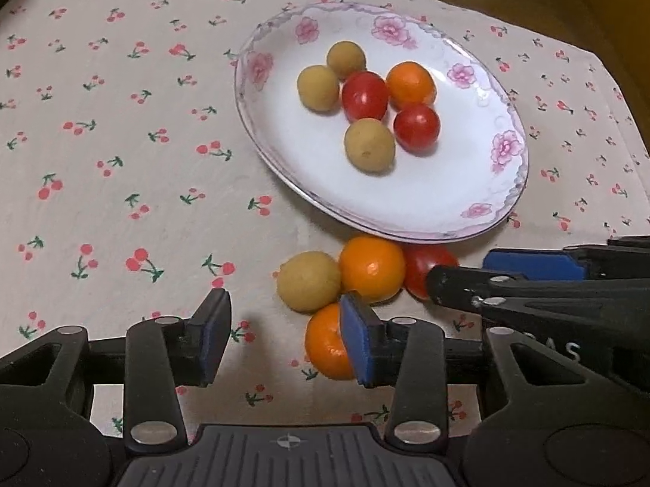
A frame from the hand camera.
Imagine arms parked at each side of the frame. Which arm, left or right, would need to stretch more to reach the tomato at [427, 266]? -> left
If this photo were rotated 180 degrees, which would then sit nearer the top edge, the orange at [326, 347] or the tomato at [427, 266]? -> the orange
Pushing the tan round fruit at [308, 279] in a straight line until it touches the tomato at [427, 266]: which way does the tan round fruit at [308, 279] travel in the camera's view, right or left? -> right
